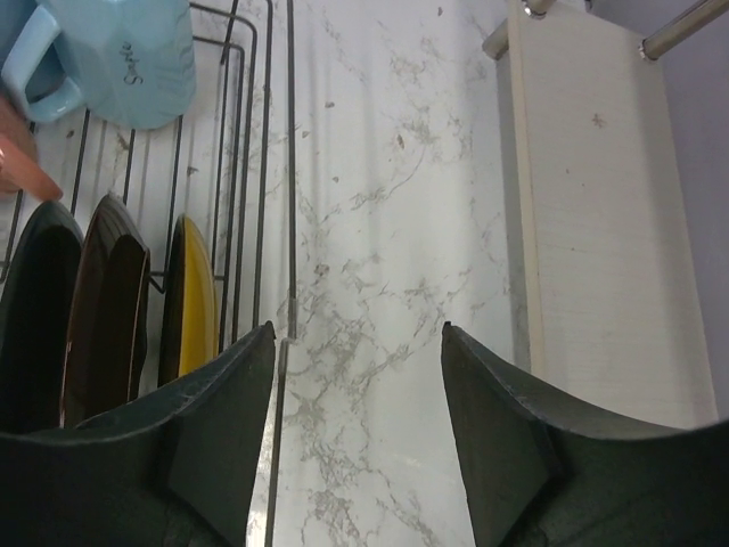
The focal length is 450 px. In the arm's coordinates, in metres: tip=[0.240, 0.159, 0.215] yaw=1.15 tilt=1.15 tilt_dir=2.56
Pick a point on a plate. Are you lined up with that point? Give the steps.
Plate: pixel (107, 325)
Going straight down, the gripper lands at: (270, 369)
Error right in the picture ≈ -0.086 m
Error up in the picture ≈ 0.009 m
Picture right, in the arm's axes = (cos(yaw), sin(yaw)) = (cos(1.15), sin(1.15)) = (0.408, 0.913)
Picture up, in the arm's axes = (-sin(yaw), cos(yaw)) = (-0.913, 0.408)
Move = error right × picture right + error up × picture up = -0.086 × (0.408, 0.913) + 0.009 × (-0.913, 0.408) = (-0.043, -0.075) m
Goal = tip + move = (0.240, 0.159) + (-0.043, -0.075) = (0.197, 0.084) m
Distance to move = √((-0.043)² + (-0.075)²) = 0.086 m
Lined up (within 0.02 m)? 0.086 ≥ 0.02, so no
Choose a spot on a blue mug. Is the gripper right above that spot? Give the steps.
Blue mug: pixel (125, 50)
Going straight down, the gripper lands at: (270, 369)
Error right in the picture ≈ -0.102 m
Error up in the picture ≈ 0.164 m
Picture right, in the arm's axes = (cos(yaw), sin(yaw)) = (cos(1.15), sin(1.15)) = (0.408, 0.913)
Picture up, in the arm's axes = (-sin(yaw), cos(yaw)) = (-0.913, 0.408)
Move = error right × picture right + error up × picture up = -0.102 × (0.408, 0.913) + 0.164 × (-0.913, 0.408) = (-0.191, -0.026) m
Goal = tip + move = (0.240, 0.159) + (-0.191, -0.026) = (0.049, 0.133) m
Distance to move = √((-0.191)² + (-0.026)²) = 0.193 m
Lined up (within 0.02 m)? 0.193 ≥ 0.02, so no
